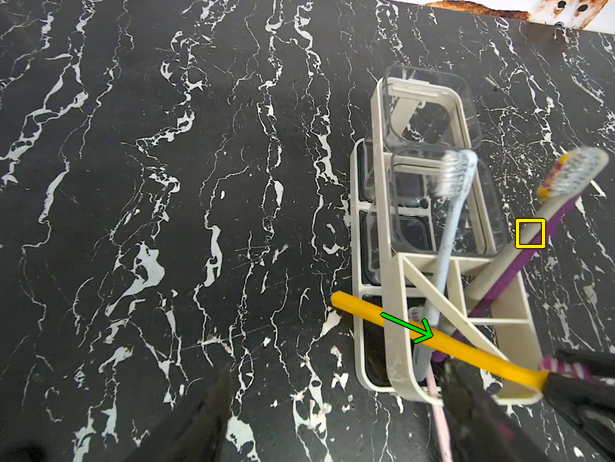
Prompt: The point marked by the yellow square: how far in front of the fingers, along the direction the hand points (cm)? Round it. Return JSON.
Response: {"answer_cm": 8}

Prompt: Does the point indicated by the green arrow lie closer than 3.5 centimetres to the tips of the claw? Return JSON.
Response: {"answer": false}

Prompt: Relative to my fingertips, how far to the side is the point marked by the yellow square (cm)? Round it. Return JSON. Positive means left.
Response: {"left_cm": -11}

